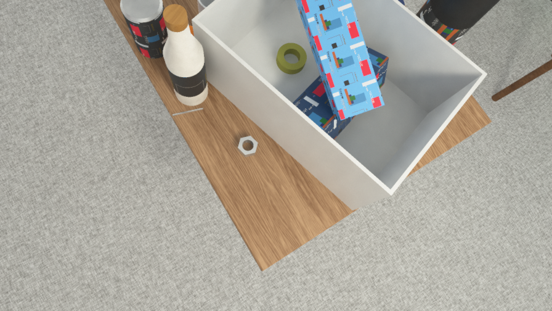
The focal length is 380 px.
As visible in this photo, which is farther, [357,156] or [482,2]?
[357,156]

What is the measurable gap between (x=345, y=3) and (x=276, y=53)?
0.734ft

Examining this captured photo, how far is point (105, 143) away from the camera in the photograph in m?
1.315

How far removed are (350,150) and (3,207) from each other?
3.791 ft

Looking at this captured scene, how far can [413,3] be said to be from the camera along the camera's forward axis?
5.349ft

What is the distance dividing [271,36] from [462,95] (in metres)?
0.368

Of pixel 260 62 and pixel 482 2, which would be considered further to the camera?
pixel 260 62

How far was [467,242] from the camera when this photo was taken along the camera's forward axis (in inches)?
54.36

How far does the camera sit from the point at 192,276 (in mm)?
1238

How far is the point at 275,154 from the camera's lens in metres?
0.692

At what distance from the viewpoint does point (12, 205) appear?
1.227 metres

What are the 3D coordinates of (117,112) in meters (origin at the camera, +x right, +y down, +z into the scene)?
(-0.565, -0.153, 1.349)

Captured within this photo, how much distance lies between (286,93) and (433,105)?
280mm

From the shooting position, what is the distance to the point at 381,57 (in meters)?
0.664

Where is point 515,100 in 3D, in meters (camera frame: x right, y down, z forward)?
(0.993, -0.228, 1.566)

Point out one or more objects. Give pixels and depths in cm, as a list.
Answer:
- nut [249, 140]: 68.0 cm
- can [146, 25]: 60.8 cm
- bottle [184, 58]: 54.7 cm

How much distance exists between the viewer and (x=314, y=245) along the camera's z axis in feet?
4.303

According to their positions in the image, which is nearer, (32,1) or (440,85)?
(440,85)
